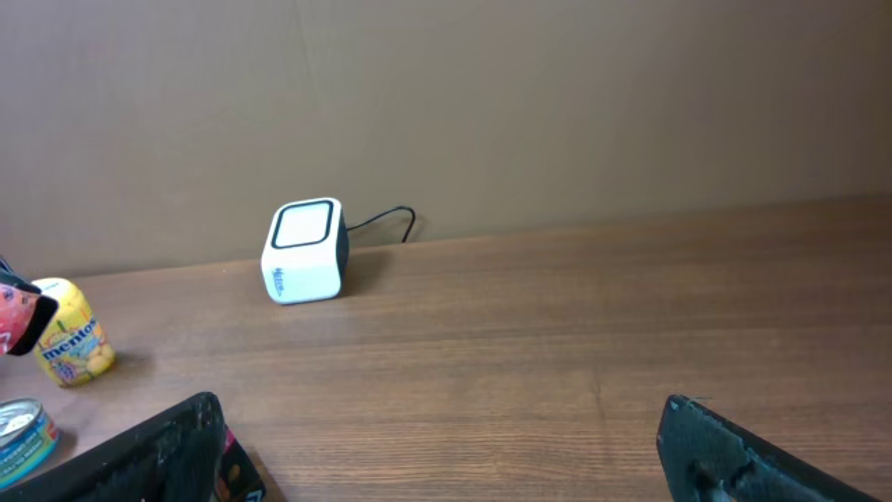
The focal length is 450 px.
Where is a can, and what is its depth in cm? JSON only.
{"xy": [29, 432], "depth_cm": 35.5}
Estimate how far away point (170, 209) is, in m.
0.68
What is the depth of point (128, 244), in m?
0.71
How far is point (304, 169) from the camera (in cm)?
63.2
